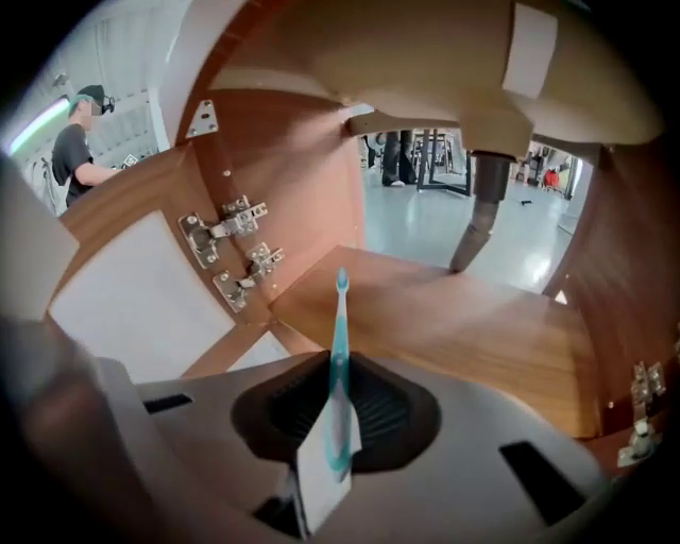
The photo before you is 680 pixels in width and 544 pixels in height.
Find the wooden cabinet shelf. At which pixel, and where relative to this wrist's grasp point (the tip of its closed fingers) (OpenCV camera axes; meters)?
(456, 329), offset (0.159, 0.024, 0.073)

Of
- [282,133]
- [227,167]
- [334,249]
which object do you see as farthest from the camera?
[334,249]

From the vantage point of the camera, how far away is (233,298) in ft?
0.617

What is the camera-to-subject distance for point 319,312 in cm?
24.2

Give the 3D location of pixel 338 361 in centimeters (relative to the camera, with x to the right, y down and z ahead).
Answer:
(-0.2, 6.1, 10.1)

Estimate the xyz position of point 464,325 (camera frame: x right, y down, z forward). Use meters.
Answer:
(0.167, 0.073, 0.181)

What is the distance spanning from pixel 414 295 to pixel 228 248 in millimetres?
267

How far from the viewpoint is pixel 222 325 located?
0.184 meters

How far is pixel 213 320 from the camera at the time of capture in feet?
0.564

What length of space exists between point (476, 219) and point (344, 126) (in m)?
0.343

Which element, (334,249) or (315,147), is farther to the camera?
(334,249)

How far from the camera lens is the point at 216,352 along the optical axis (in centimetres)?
17.9

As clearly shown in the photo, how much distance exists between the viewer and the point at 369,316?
22.3 cm

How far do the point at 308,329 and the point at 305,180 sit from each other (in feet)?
0.832

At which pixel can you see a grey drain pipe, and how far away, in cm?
[474, 223], 15.5 cm

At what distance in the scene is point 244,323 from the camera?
211 millimetres

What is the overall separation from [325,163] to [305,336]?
1.052 ft

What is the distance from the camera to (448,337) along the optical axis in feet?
0.575

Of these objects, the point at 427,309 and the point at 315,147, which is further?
the point at 315,147
